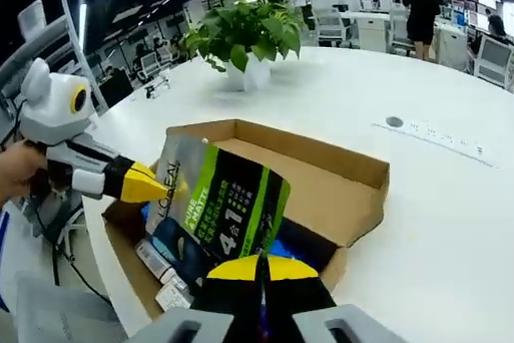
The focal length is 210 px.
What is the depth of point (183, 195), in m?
0.178
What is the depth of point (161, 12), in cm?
464.4
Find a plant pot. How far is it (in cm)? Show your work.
Pixel: (255, 77)
Endpoints: (226, 72), (270, 72)
Size in pixels = 270 - 226 = 44 px
Physical size ≈ 14.1 cm
Depth = focal length × physical size / size in pixels = 210 × 14.1 / 44 = 67.3 cm
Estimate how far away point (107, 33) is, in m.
4.095
